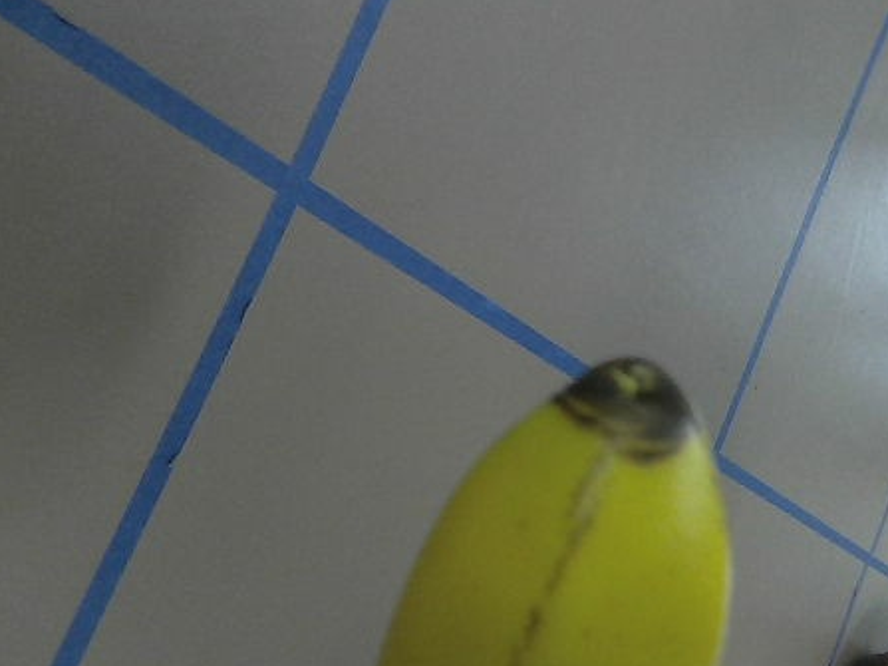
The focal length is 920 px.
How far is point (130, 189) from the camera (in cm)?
28.1
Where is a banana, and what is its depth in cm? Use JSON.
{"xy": [553, 643], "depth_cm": 14.1}
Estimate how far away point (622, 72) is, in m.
0.437
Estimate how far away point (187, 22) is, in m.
0.281
